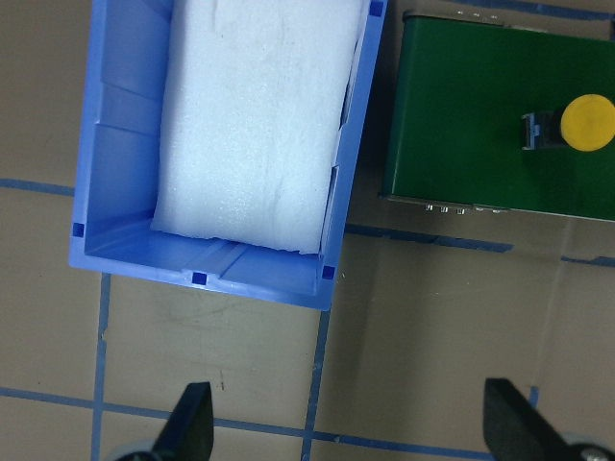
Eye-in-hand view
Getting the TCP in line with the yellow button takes 173 millimetres right and 117 millimetres up.
